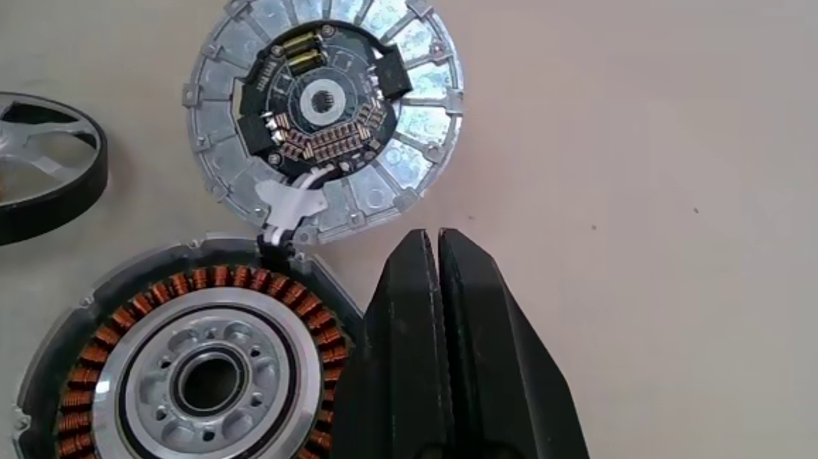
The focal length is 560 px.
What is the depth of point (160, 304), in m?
0.162
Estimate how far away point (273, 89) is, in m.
0.182
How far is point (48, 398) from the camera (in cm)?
14.1
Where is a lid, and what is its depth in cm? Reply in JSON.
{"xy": [324, 95], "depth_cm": 17.9}
